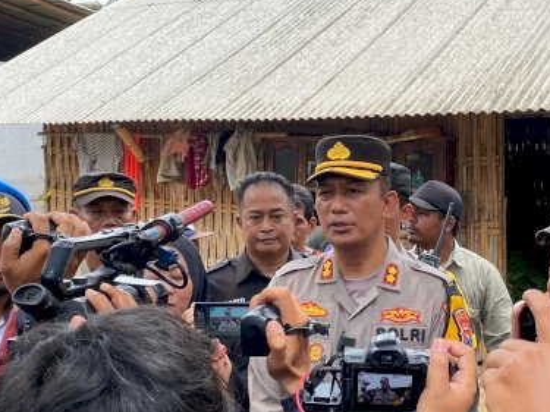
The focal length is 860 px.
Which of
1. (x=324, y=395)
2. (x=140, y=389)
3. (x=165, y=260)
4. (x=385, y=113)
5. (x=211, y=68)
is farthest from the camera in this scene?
(x=211, y=68)

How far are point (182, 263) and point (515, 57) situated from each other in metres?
5.55

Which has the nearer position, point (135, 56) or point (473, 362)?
point (473, 362)

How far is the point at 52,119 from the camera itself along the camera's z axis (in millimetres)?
9167

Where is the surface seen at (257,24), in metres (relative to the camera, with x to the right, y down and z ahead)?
(-0.20, -2.13, 10.06)

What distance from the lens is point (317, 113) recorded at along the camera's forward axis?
25.0ft

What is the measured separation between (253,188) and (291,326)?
203 cm

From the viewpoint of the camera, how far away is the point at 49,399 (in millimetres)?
1449

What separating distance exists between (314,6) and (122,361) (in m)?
9.05

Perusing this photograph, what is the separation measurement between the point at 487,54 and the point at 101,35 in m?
5.39

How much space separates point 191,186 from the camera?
949 centimetres

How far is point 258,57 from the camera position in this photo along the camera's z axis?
9194mm

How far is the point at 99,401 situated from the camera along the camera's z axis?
4.70 feet

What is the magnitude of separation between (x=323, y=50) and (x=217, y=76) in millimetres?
1132

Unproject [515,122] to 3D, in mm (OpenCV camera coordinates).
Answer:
(2990, -1040, 10440)

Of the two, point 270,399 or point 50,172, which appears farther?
point 50,172

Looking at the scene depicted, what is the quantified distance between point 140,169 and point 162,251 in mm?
7484

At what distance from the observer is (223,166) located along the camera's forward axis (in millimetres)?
9280

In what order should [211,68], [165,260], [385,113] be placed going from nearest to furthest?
[165,260]
[385,113]
[211,68]

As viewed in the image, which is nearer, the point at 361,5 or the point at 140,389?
the point at 140,389

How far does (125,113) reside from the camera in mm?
8759

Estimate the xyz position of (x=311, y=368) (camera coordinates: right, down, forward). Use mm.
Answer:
(96, 420, 2231)

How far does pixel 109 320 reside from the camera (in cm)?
158
